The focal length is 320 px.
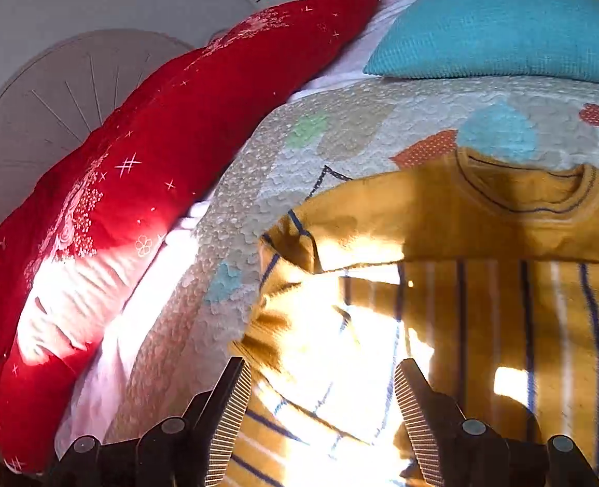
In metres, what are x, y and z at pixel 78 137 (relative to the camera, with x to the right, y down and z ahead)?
(-0.917, -0.467, 1.037)

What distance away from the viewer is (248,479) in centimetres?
19.1

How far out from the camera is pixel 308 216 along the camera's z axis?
0.934 ft

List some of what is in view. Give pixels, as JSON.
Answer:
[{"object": "teal pillow", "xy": [518, 27]}]

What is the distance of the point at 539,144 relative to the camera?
0.780 ft

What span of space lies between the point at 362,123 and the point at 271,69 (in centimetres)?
26.8

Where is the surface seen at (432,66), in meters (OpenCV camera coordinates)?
(0.166, -0.237, 0.343)

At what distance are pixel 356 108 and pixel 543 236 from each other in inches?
12.19

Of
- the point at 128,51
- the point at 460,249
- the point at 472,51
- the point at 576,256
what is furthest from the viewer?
the point at 128,51

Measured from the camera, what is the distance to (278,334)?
232mm

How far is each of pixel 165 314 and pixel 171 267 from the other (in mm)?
79

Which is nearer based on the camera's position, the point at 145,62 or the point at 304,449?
the point at 304,449

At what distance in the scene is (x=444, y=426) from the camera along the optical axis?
0.220 ft

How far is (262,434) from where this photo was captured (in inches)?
8.32

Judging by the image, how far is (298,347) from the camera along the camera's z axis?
0.741 ft

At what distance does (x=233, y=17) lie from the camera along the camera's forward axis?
66.21 inches

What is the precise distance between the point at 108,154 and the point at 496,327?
561 millimetres

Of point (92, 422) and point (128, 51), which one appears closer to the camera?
point (92, 422)
